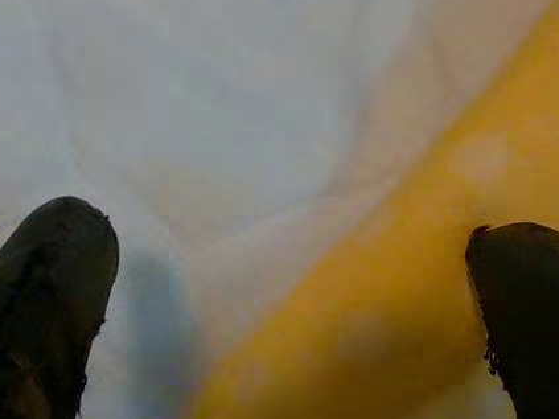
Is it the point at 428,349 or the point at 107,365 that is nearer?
the point at 428,349

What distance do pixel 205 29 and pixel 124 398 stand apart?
0.322 feet

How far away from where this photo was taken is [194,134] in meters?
0.139

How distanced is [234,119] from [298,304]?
0.169 ft

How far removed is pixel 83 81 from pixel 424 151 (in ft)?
0.298

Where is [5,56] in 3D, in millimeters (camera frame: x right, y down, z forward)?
(-76, -42, 144)

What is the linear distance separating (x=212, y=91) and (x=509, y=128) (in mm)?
73

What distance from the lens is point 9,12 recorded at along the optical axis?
0.481 feet

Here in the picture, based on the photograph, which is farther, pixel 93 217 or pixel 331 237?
pixel 331 237

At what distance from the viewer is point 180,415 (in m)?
0.128

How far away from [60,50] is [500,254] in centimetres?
12.2

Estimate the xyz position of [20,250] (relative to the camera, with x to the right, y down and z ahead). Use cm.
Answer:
(-3.8, 0.6, 7.7)

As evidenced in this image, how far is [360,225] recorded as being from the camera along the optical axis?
0.432ft

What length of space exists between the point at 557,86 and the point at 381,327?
63 mm

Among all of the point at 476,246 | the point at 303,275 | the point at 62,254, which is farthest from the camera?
the point at 303,275

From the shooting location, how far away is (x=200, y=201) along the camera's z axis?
0.444 ft

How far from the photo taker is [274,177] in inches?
5.37

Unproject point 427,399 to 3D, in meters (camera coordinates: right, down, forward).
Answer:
(0.028, 0.036, 0.105)

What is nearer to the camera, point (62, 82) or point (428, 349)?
point (428, 349)

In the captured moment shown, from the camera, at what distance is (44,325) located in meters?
0.069

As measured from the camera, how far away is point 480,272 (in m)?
0.098

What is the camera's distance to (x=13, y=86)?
0.142 m

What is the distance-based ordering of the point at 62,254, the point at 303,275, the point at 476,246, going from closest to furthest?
the point at 62,254, the point at 476,246, the point at 303,275
